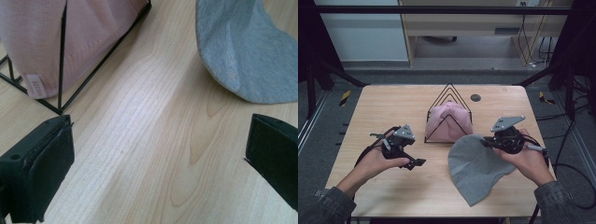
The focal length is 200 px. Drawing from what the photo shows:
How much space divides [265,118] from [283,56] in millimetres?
224

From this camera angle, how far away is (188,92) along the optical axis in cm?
23.0

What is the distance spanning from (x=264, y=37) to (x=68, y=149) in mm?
286

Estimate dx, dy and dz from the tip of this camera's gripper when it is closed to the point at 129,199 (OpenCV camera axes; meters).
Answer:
(-0.021, 0.071, 0.067)

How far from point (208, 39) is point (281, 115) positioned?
4.95 inches

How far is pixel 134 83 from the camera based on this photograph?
0.744ft

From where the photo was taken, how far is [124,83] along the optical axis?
0.740ft

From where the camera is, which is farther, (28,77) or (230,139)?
(230,139)

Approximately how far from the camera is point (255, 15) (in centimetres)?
28.3

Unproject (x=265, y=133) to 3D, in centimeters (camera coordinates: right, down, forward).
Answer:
(4.8, 0.9, 8.6)

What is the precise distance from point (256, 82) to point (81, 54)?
7.84 inches

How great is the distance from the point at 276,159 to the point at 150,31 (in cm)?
22.1

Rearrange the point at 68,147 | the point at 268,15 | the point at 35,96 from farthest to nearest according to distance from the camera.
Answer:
the point at 268,15, the point at 35,96, the point at 68,147

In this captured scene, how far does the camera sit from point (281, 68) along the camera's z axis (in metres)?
0.26

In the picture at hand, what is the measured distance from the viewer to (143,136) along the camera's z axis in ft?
0.67

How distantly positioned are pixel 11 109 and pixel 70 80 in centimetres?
6.7

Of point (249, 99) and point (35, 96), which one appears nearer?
point (35, 96)

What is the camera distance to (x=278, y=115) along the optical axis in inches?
9.12

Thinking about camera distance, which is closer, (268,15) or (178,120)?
(178,120)

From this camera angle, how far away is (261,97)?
0.24 meters

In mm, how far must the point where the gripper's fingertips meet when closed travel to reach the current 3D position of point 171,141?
97

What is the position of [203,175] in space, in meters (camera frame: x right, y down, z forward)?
(0.052, 0.061, 0.196)

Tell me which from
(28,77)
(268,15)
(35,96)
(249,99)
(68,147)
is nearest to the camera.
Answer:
(68,147)

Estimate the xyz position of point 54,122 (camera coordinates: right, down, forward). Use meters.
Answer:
(-0.040, 0.005, 0.084)

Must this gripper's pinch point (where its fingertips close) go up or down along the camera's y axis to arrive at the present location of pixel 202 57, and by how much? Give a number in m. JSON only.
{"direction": "up", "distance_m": 0.055}

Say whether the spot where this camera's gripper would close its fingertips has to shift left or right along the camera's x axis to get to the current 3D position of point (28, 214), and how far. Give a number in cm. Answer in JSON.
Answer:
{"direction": "left", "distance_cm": 4.2}

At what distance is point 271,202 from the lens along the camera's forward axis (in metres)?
0.19
